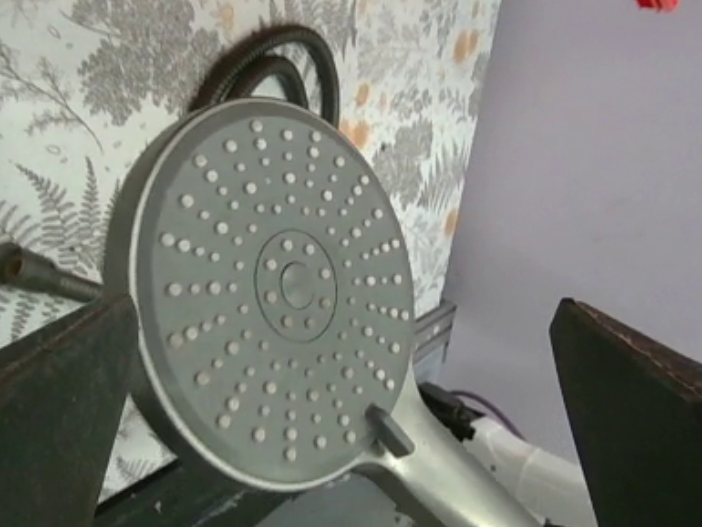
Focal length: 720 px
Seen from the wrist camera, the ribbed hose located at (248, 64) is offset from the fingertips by 6.8 centimeters to the left.
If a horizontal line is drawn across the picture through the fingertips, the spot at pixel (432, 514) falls below it.
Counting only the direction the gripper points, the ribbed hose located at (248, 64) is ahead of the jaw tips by 30.4 centimeters.
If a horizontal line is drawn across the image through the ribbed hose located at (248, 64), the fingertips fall below it.
